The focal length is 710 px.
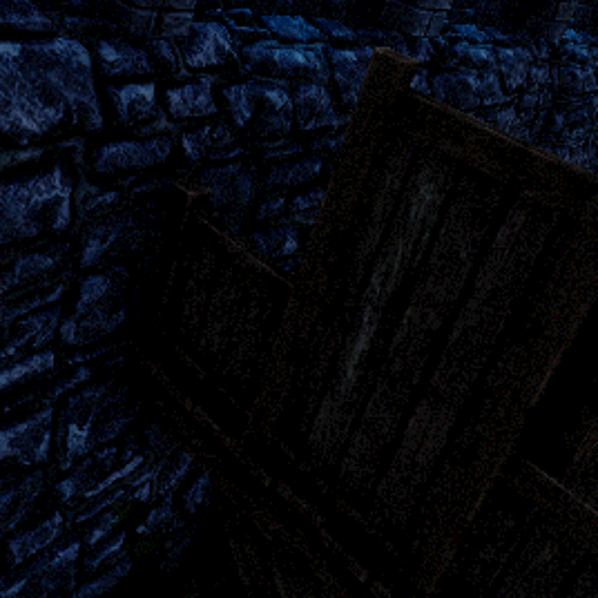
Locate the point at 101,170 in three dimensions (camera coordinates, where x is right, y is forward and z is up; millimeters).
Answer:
(-1059, 3668, 696)

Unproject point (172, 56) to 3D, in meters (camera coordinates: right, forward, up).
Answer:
(-0.76, 4.02, 1.45)

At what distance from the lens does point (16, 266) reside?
11.6ft

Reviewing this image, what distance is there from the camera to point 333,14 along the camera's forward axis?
5.56m

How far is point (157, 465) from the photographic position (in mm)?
5305

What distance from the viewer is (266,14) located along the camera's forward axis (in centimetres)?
497

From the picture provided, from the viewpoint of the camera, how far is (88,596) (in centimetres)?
511

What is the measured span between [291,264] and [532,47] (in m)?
4.66

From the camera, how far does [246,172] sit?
4.82m

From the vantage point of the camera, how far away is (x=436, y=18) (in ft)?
19.5

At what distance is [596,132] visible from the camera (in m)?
10.9

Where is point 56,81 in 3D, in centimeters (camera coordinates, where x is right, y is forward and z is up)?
(-122, 337, 110)

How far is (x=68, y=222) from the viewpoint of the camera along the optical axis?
3662mm
